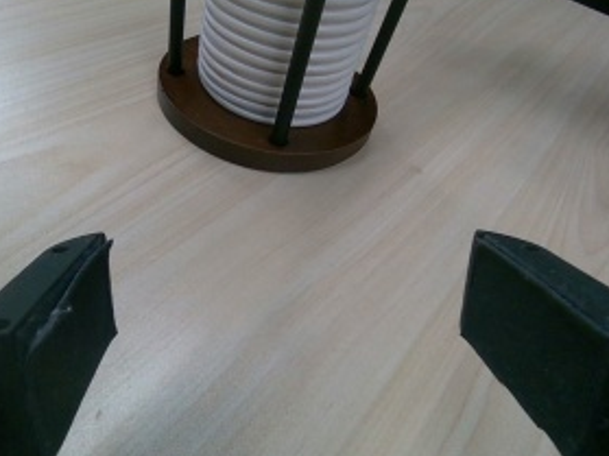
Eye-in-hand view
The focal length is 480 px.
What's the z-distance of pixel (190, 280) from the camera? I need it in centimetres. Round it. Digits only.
16
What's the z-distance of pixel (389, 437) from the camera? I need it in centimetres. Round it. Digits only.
14
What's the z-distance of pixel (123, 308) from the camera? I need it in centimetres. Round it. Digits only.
14
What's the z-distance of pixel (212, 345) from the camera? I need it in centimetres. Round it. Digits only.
14
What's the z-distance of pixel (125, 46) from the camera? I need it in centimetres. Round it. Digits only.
24
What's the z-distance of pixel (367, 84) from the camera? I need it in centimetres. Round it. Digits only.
24
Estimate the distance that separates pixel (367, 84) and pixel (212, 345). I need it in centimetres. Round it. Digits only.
15
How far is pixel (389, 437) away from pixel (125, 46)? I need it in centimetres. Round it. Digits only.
22
